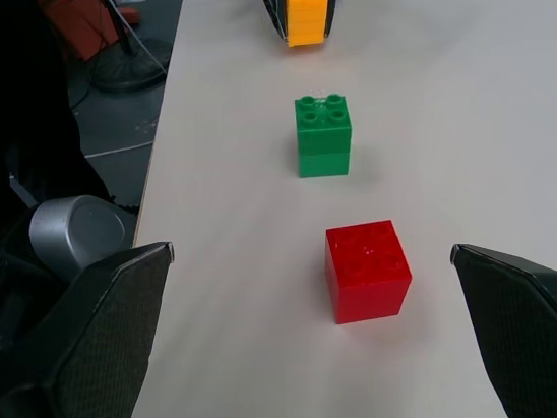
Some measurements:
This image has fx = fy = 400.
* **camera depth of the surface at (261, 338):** 7.4 in
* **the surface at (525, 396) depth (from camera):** 2.7 in
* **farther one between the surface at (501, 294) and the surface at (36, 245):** The surface at (36, 245)
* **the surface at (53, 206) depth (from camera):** 14.4 in
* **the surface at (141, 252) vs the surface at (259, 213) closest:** The surface at (141, 252)
